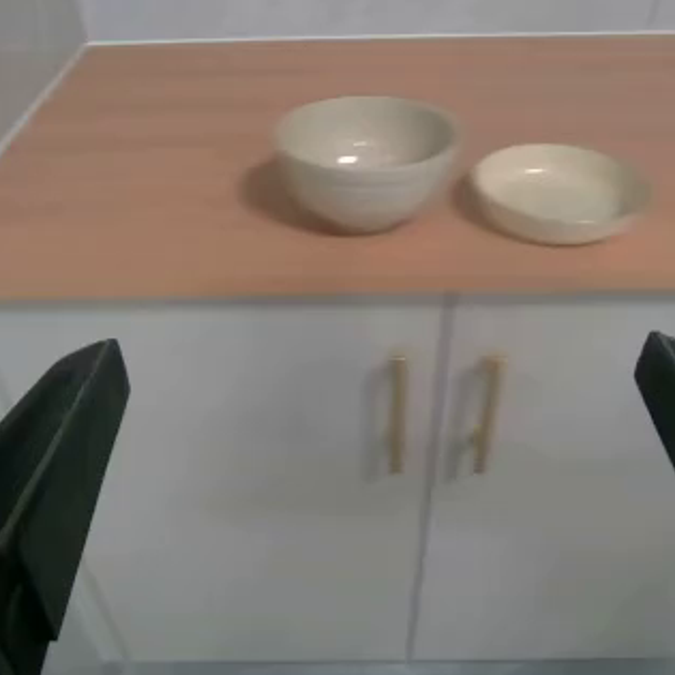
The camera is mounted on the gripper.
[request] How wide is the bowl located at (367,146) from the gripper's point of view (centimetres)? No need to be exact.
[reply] 12
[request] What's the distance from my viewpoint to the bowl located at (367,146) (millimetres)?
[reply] 573
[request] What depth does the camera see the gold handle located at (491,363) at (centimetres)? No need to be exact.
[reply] 56
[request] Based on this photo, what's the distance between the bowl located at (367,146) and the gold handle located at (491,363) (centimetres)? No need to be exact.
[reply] 20
